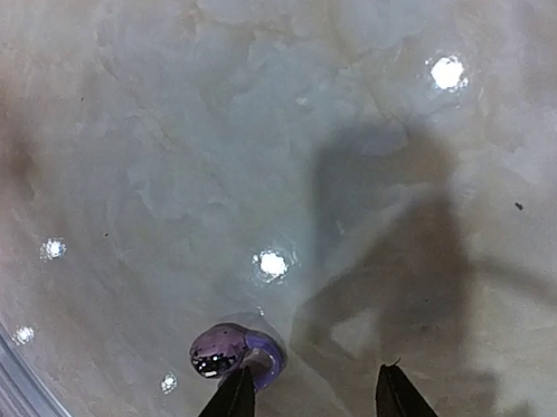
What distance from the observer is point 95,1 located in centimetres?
11.8

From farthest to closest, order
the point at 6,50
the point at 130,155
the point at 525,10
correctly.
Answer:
the point at 6,50 > the point at 130,155 > the point at 525,10

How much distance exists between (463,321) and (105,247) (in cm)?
12.3

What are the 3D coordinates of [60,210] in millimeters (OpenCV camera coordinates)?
(-90, 2, 141)

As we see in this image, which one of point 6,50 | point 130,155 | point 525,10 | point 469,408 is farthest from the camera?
point 6,50

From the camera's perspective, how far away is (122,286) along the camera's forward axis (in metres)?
0.13

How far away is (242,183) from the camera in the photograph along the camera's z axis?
0.11 metres

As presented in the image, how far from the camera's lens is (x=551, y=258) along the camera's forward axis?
3.23 inches

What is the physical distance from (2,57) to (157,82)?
0.11m

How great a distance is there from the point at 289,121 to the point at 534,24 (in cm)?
7.1

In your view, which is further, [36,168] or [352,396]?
[36,168]

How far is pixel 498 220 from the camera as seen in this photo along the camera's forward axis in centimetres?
8.6

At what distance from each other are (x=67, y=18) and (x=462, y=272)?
16.6 centimetres

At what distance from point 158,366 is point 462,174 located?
0.13m

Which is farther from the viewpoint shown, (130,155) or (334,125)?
(130,155)

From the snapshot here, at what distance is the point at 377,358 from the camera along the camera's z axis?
4.10 inches

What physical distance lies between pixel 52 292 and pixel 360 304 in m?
0.14

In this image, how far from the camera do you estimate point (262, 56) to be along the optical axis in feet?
0.33

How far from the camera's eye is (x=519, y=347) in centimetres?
8.9

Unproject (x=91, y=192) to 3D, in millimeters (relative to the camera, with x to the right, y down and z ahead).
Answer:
(-70, -5, 132)

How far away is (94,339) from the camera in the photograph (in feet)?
0.48

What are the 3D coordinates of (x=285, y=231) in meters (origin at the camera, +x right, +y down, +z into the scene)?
(0.002, 0.007, 0.107)

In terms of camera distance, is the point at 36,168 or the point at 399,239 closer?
the point at 399,239
